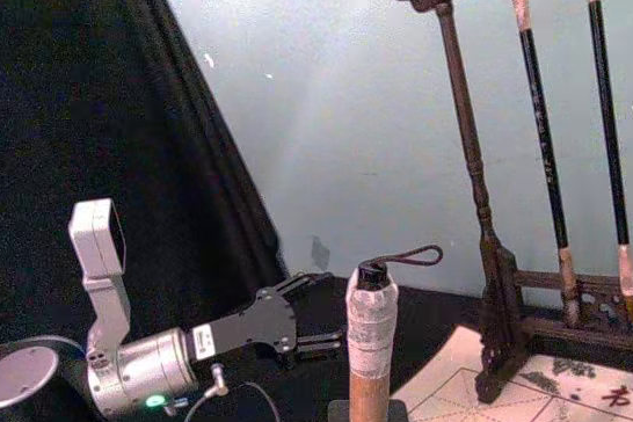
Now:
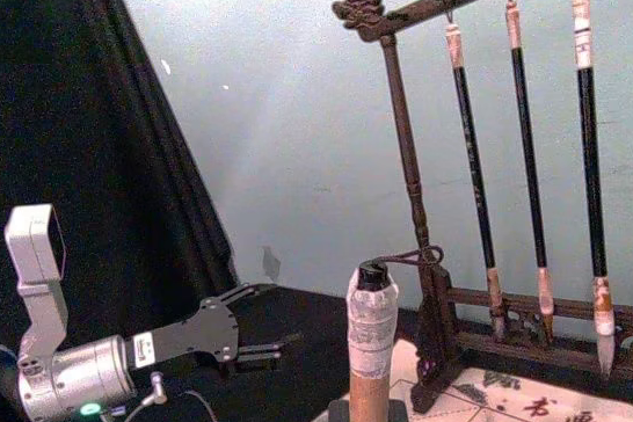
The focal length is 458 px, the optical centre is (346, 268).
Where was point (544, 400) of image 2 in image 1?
[623, 389]
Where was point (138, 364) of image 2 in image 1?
[199, 356]
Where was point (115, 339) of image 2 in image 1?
[175, 331]
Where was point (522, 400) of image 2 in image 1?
[598, 389]
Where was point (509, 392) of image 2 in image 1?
[583, 380]
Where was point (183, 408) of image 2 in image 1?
[244, 399]
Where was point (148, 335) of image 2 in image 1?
[207, 327]
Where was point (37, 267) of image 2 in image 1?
[101, 262]
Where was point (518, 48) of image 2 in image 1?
[597, 1]
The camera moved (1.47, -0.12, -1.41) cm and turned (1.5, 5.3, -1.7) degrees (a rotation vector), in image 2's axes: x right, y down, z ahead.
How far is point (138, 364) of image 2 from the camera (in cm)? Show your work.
Same point in image 1: (199, 356)
Lens distortion: small
Without the rotation = (199, 356) rotated by (-1.5, -5.3, 1.7) degrees = (147, 367)
Parallax in x = 147 − 138 = 9 px, too small to triangulate
Depth by eye ≈ 38.8 cm
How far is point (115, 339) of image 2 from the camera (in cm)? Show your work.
Same point in image 1: (175, 331)
Lens distortion: small
Without the rotation = (175, 331) rotated by (-1.5, -5.3, 1.7) degrees = (122, 340)
Parallax in x = 122 − 115 = 7 px, too small to triangulate
Depth by eye ≈ 39.2 cm
